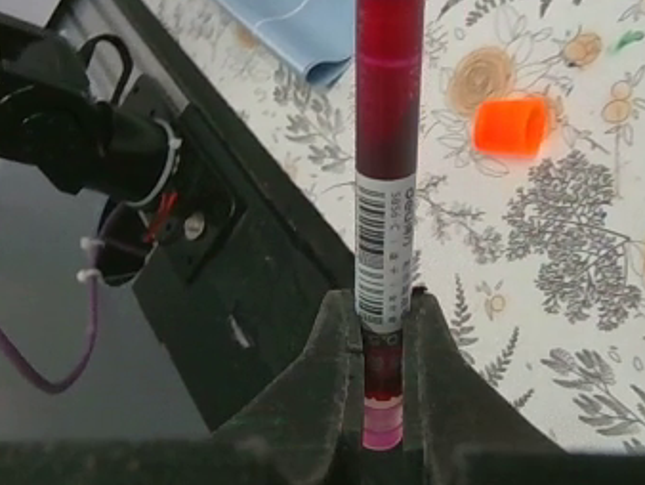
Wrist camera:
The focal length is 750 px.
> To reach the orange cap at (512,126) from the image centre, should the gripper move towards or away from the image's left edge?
Away from
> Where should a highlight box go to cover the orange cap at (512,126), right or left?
Right
